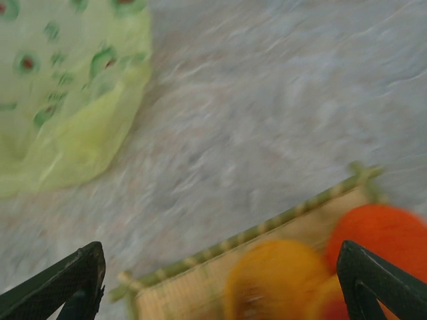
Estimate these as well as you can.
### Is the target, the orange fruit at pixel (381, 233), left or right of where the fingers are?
right

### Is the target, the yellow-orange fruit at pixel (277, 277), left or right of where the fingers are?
right

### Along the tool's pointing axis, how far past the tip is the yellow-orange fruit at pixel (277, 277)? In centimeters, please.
~2.6 cm

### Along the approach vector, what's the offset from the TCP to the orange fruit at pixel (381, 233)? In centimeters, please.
~4.1 cm

